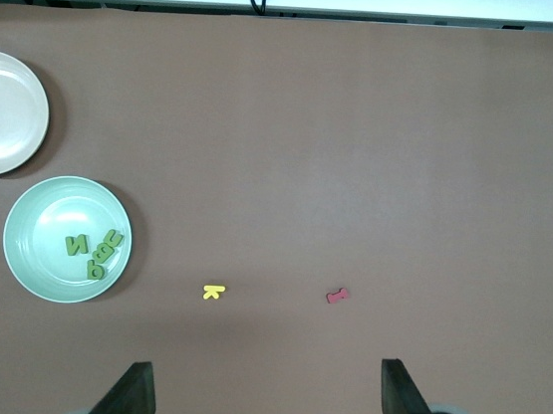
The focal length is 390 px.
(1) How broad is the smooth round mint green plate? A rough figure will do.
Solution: approximately 19 cm
